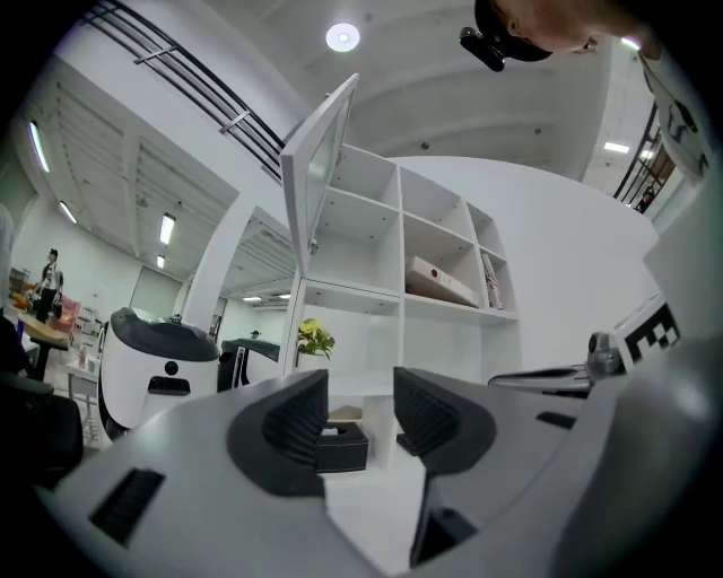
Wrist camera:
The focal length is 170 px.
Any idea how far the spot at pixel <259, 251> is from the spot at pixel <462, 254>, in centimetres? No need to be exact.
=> approximately 307 centimetres
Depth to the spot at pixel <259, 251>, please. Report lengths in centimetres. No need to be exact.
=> approximately 271 centimetres
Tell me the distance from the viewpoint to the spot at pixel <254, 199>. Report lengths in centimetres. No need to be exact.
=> approximately 146 centimetres
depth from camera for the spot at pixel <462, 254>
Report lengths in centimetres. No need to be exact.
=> approximately 74 centimetres
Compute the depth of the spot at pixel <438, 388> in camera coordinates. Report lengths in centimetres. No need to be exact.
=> approximately 7 centimetres
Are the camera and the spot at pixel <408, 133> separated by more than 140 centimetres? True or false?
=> true
